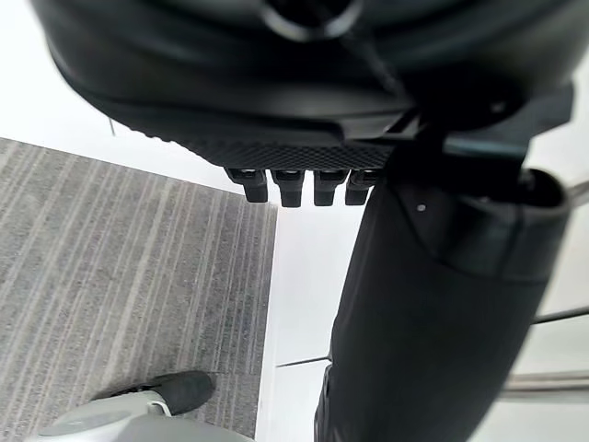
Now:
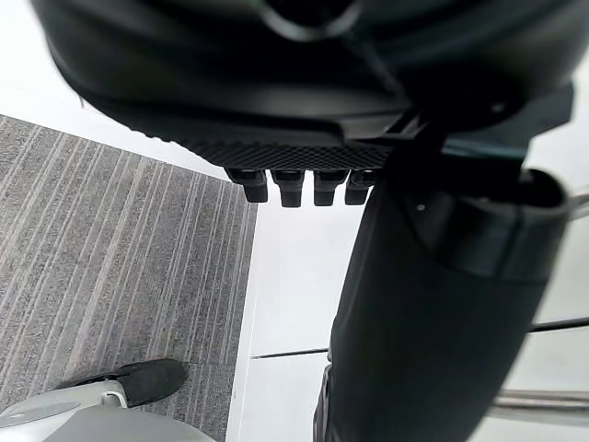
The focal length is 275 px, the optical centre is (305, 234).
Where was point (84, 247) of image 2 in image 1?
[117, 264]
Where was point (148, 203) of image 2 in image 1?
[174, 220]
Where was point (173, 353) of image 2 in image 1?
[201, 363]
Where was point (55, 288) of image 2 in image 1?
[92, 304]
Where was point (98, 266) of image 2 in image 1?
[130, 281]
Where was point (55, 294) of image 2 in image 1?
[92, 309]
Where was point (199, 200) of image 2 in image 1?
[221, 215]
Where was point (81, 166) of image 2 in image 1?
[113, 189]
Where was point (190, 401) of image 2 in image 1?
[218, 410]
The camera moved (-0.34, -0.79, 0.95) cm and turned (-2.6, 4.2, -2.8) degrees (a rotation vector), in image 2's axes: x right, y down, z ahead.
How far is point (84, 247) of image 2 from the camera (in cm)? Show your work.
Match in image 1: (117, 264)
Lens distortion: small
Corrected for the turn = (117, 264) rotated by (2.6, -4.2, 2.8) degrees = (85, 243)
Parallax in y = 243 - 247 = -4 px, too small to triangulate
Estimated depth ~ 51.9 cm
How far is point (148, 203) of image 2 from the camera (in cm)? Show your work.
Match in image 1: (174, 220)
Lens distortion: small
Corrected for the turn = (174, 220) rotated by (2.6, -4.2, 2.8) degrees = (149, 199)
Parallax in y = 199 - 203 = -4 px, too small to triangulate
Estimated depth ~ 60.3 cm
